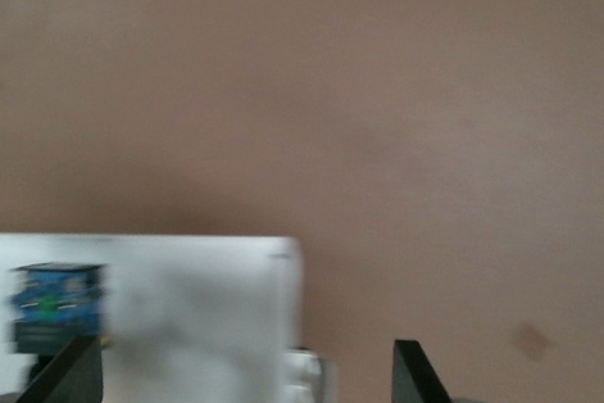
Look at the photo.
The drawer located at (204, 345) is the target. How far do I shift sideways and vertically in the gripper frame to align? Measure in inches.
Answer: left by 1.1 and down by 1.6
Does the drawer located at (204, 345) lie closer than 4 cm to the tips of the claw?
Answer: no
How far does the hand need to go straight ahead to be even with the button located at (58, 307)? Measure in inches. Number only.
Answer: 2.1
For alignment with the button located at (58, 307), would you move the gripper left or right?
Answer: left
